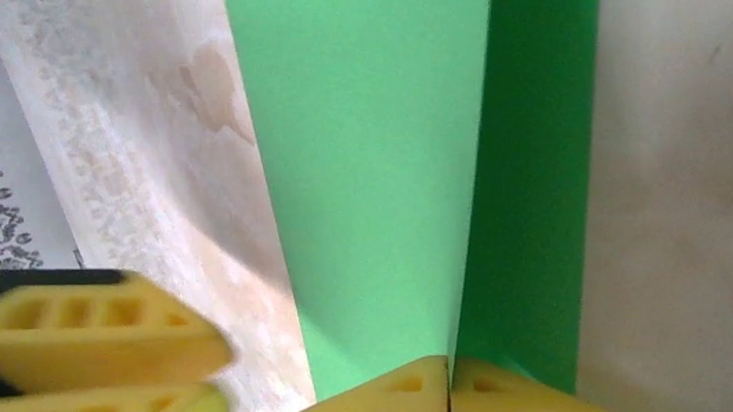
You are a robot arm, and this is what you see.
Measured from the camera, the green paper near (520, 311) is 4 in away.
